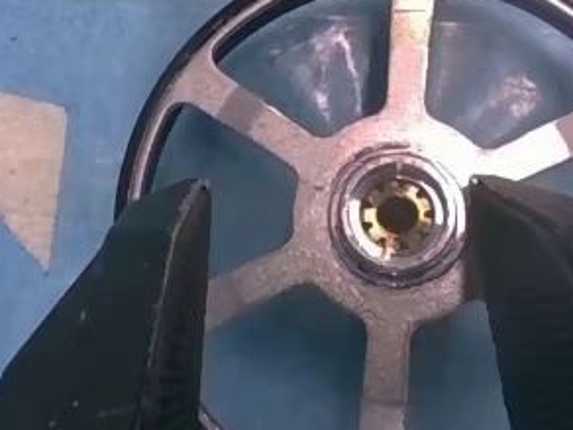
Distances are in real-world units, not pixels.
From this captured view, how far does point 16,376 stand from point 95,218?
2.97 inches

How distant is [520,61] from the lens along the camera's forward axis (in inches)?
5.21

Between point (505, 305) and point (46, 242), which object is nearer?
point (505, 305)

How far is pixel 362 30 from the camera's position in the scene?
0.458ft

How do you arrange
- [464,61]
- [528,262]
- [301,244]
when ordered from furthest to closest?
[464,61] → [301,244] → [528,262]

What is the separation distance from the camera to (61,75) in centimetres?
14.4

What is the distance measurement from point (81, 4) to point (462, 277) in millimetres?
86

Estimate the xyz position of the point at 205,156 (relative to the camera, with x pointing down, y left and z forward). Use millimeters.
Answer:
(-11, 15, 139)

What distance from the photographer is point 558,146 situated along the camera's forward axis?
0.118 meters

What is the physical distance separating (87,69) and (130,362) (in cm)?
8.9

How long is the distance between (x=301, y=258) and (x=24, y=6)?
0.252 feet

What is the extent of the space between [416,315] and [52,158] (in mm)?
76

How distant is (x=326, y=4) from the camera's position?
0.136 m

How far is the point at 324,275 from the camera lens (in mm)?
111

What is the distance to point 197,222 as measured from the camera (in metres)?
0.090

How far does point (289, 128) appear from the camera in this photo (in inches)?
4.75

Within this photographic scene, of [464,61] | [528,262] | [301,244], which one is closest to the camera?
[528,262]

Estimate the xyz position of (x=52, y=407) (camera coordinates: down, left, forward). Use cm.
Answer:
(1.6, 2.0, 6.6)

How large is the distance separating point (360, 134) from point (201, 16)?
0.044m

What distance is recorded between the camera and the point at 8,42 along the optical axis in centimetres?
14.5

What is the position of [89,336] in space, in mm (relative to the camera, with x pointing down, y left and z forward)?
(11, 18, 71)

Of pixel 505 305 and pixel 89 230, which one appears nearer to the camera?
pixel 505 305
